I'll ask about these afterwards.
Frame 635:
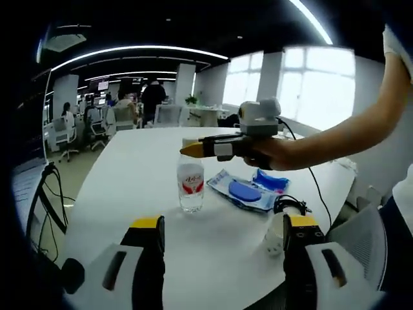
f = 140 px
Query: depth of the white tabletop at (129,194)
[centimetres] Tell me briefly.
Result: Roughly 32.5 cm.
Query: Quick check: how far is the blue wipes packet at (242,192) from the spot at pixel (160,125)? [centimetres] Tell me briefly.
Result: They're about 187.7 cm apart.
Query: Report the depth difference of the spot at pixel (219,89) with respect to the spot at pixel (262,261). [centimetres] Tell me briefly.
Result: 445.6 cm farther.
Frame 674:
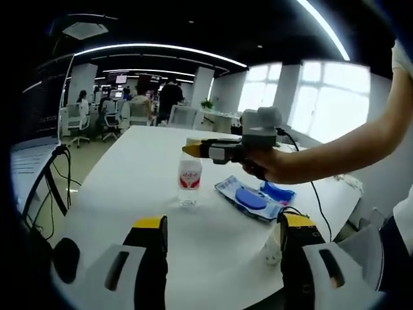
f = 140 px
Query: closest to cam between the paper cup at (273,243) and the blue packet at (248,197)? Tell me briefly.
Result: I'd say the paper cup.
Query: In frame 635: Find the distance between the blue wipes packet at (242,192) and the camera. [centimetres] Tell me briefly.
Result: Roughly 40.7 cm.
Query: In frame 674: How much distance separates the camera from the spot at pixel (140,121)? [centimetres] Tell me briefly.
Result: That's 209.7 cm.
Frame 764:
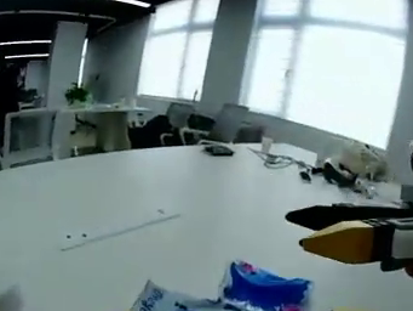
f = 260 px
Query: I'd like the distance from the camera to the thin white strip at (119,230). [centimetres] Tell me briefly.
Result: Looks like 49.2 cm.
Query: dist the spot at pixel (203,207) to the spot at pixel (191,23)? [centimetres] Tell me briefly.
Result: It's about 366.1 cm.
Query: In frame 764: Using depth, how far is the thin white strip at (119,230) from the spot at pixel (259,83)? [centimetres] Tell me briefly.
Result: I'd say 264.3 cm.
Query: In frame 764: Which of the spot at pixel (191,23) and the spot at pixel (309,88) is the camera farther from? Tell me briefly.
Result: That would be the spot at pixel (191,23).
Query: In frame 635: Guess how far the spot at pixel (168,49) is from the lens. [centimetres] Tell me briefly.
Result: Close to 329.4 cm.
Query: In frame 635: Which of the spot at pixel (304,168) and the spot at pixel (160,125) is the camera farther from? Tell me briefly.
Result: The spot at pixel (160,125), I'd say.
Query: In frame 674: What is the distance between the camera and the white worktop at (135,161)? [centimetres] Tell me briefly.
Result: It's 46.8 cm away.
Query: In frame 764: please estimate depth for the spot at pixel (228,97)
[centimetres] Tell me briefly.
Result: Depth: 313.6 cm.
